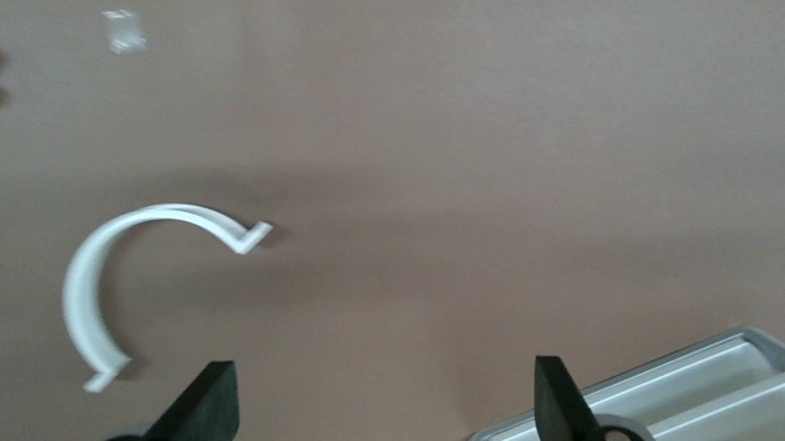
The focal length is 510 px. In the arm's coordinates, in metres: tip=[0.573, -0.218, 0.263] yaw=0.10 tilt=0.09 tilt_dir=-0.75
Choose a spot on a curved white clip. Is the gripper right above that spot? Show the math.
Curved white clip: at (96, 347)
Spot straight below the gripper: (390, 204)
Offset right in the image ≈ -0.243 m
Offset up in the image ≈ -0.108 m
Image right, in the arm's axes = (cos(yaw), sin(yaw)) = (cos(0.10), sin(0.10)) = (0.995, 0.100)
Image up, in the arm's axes = (-sin(yaw), cos(yaw)) = (-0.100, 0.995)
Move = offset right * image right + offset up * image up = -0.243 * (0.995, 0.100) + (-0.108) * (-0.100, 0.995) = (-0.231, -0.132) m
Target = tip + move = (0.573, -0.218) + (-0.231, -0.132) = (0.342, -0.350) m
Length of the move = sqrt((-0.231)^2 + (-0.132)^2) = 0.266 m
Lined up (within 0.02 m)? 0.266 >= 0.02, so no
